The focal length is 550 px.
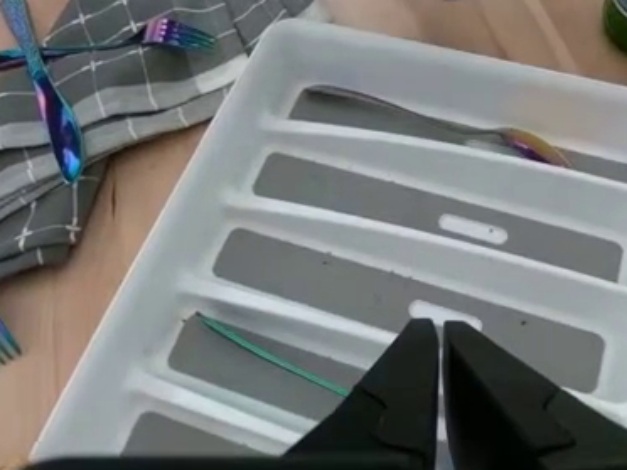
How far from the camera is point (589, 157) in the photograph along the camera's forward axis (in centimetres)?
35.7

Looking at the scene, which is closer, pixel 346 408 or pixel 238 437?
pixel 346 408

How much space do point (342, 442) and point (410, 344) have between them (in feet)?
0.11

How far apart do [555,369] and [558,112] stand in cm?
17.0

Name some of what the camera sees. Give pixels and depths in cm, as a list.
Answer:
- tray [272, 49]: 37.4 cm
- slim utensil [430, 122]: 38.2 cm

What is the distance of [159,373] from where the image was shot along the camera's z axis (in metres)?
0.33

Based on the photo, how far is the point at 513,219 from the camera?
342 mm

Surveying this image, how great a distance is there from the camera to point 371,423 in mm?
63

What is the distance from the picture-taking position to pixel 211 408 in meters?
0.31

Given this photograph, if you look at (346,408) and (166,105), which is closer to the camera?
(346,408)

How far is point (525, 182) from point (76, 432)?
0.949 ft

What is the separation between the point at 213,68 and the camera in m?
0.42

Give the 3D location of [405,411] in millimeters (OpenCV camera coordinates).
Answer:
(11, 22, 65)

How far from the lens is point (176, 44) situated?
41.6cm

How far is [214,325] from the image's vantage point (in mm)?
339

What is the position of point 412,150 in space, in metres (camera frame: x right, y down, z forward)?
(0.065, -0.055, 0.353)

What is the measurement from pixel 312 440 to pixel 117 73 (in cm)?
40.3

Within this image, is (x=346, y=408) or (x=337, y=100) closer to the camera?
(x=346, y=408)
